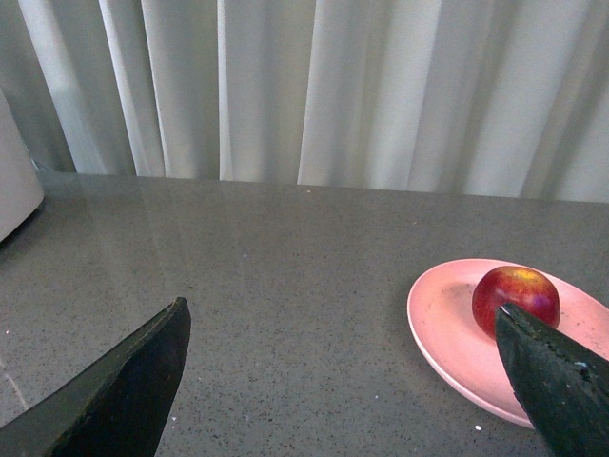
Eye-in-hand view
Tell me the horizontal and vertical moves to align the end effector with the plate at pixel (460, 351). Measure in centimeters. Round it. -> right by 15 / down by 23
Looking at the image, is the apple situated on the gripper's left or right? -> right
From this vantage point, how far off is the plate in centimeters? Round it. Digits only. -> 39
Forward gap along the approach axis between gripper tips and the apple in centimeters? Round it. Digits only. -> 22
